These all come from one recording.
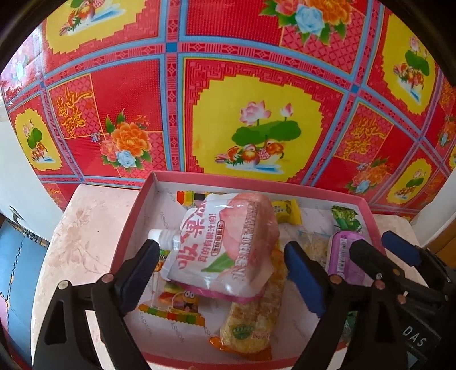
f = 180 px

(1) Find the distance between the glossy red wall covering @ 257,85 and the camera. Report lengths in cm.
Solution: It's roughly 10.8 cm from the lens.
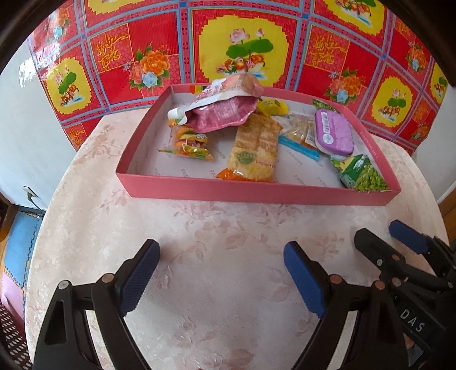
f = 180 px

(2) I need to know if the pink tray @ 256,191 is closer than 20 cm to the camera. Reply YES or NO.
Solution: YES.
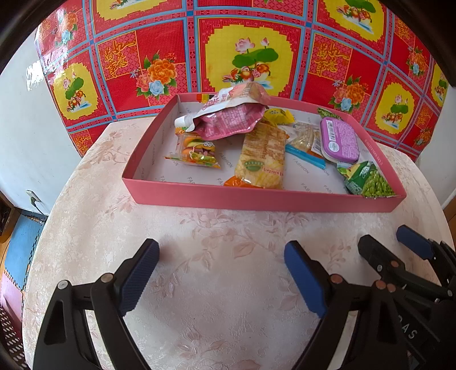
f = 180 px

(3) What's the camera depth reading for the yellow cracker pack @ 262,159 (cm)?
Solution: The depth is 13.8 cm.
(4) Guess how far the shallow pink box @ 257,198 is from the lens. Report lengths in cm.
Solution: Depth: 11.8 cm.
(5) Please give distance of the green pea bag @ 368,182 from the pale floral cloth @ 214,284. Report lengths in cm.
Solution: 14.5 cm
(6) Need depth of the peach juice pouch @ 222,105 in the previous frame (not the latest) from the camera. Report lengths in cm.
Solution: It's about 12.4 cm away.
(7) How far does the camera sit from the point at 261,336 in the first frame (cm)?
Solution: That's 9.2 cm.
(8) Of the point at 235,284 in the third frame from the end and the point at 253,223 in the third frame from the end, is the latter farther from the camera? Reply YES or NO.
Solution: YES.
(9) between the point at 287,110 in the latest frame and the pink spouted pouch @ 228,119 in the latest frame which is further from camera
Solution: The point at 287,110 in the latest frame is the farther one.
